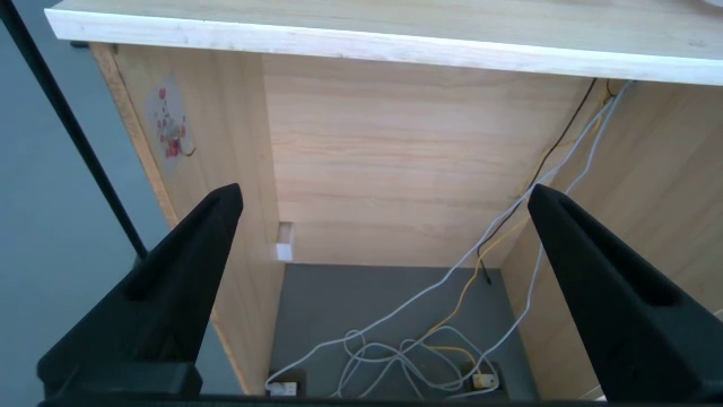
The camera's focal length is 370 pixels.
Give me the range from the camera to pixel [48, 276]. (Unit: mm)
1126
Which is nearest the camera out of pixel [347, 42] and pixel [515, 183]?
pixel [347, 42]
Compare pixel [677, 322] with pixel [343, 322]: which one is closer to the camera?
pixel [677, 322]
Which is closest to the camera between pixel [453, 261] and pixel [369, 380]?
pixel [369, 380]
